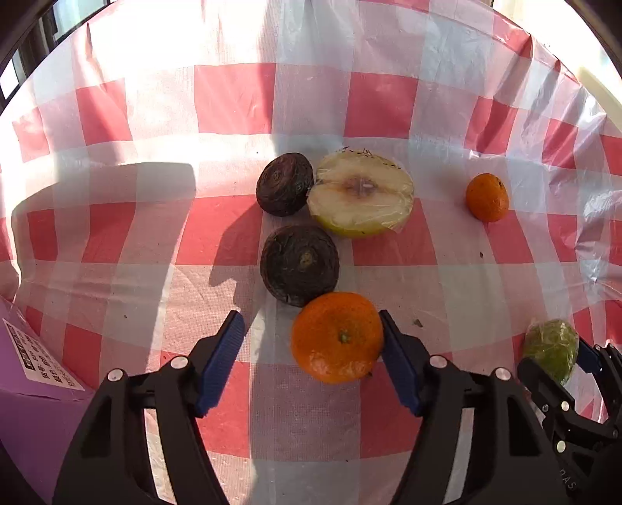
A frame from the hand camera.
Tell me the distance from the camera to the point at (465, 292). Measure in mm. Answer in a sentence.
Answer: The point at (465, 292) has a depth from the camera of 130mm.
What's the depth of the red-and-white plastic tablecloth seen at (233, 101) in this frame in mm? Answer in a sentence.
Answer: Measured from the camera, the red-and-white plastic tablecloth seen at (233, 101) is 131mm away.
So how far is the red-and-white plastic tablecloth seen at (233, 101) from the tangerine seen at (337, 337) in mm? Answer in a sentence.
Answer: A string stretched from the red-and-white plastic tablecloth seen at (233, 101) to the tangerine seen at (337, 337) would measure 154mm.
